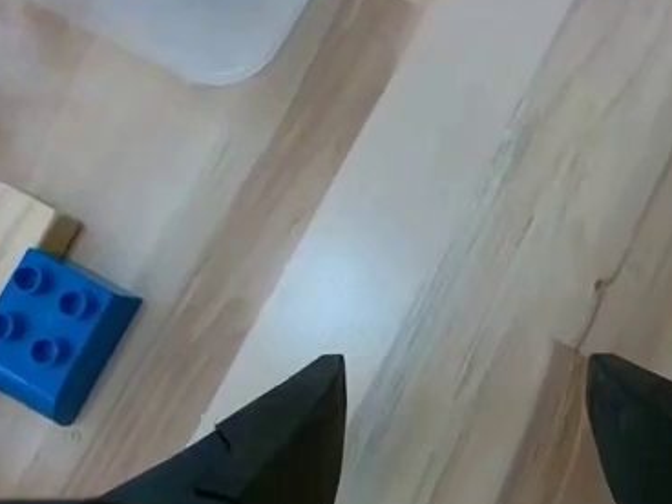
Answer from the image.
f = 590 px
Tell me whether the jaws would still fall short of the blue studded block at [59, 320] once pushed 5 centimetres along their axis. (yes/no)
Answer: yes
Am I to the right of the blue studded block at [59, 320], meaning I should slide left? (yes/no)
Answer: yes
